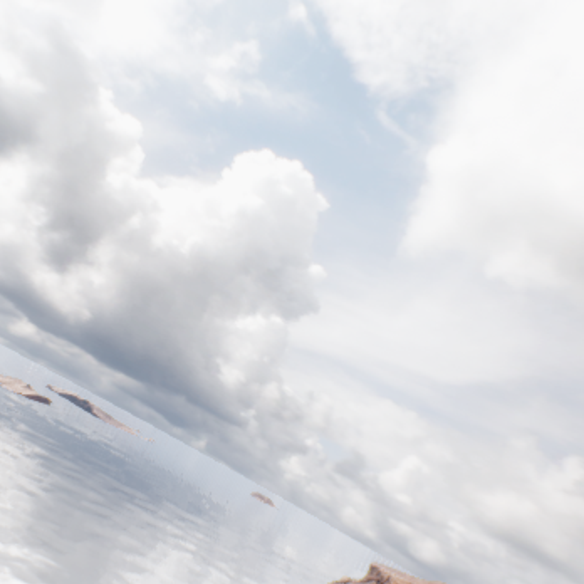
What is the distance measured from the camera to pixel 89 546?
6974 centimetres

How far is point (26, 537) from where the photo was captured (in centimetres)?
5958

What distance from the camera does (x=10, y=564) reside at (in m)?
50.7

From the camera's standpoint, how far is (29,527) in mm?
63448
